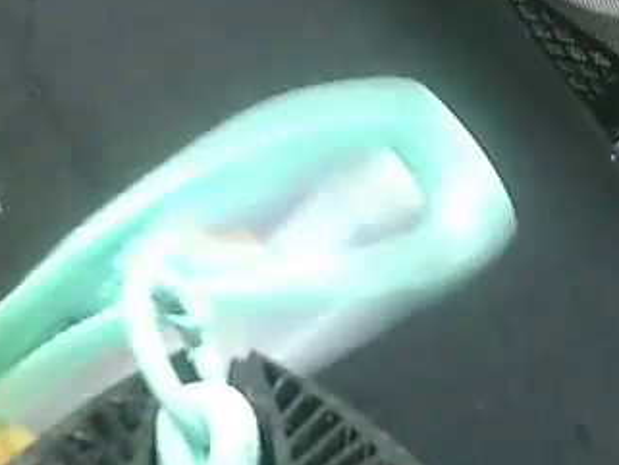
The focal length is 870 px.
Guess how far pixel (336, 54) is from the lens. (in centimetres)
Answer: Measured from the camera, pixel (336, 54) is 48.1 cm away.
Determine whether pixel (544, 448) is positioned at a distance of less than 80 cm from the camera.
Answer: yes
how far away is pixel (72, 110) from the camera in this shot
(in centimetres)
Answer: Pixel (72, 110) is at a depth of 40.5 cm.
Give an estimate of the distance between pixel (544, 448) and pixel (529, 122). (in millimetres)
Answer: Between pixel (544, 448) and pixel (529, 122), the distance is 192 mm.
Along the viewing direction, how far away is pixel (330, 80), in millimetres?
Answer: The distance from the camera to pixel (330, 80) is 472 mm.
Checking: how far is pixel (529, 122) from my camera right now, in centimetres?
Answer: Pixel (529, 122) has a depth from the camera of 51.4 cm.
